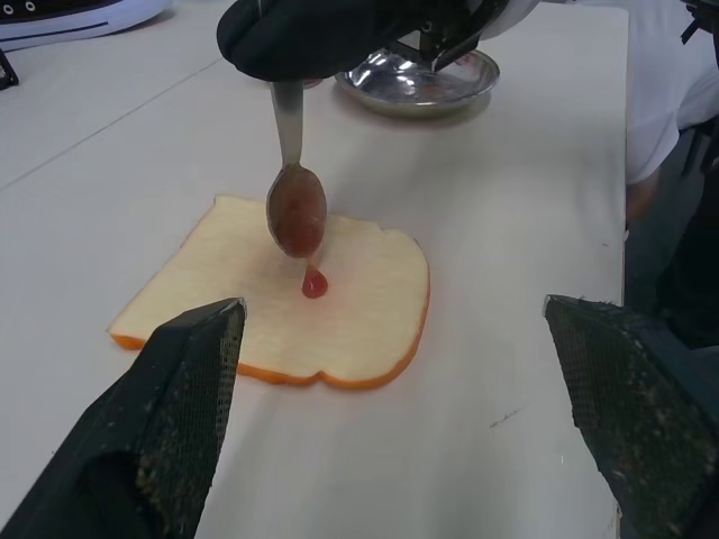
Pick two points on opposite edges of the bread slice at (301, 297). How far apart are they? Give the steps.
Actual size ≈ 13.6 cm
Edges: (162, 268), (423, 324)
Size in pixels = √((423 − 162)² + (324 − 268)²) = 267 px
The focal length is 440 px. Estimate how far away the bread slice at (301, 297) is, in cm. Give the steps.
Distance from the camera = focal length × actual size / size in pixels = 440 × 13.6 / 267 = 22.4 cm
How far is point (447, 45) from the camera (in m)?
0.164
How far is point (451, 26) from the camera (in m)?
0.158
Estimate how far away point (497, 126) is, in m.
0.346
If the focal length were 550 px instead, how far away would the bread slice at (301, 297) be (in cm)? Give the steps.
Distance from the camera = focal length × actual size / size in pixels = 550 × 13.6 / 267 = 28.0 cm
